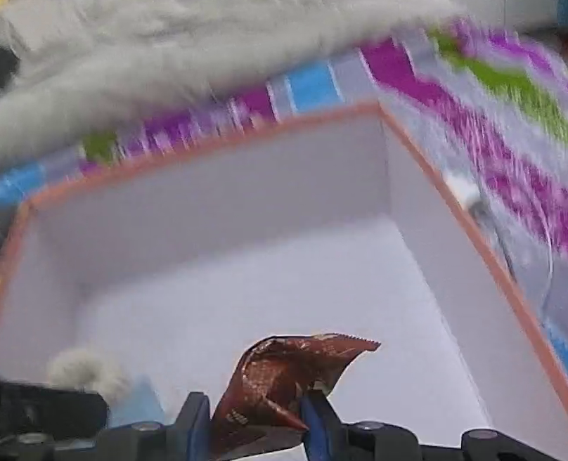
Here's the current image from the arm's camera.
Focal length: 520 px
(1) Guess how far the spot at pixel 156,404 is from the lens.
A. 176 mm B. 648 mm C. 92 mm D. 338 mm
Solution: D.
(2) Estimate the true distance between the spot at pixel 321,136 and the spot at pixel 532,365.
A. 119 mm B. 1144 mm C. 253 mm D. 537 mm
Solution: C.
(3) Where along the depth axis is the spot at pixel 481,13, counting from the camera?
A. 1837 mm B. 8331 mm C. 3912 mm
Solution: A.
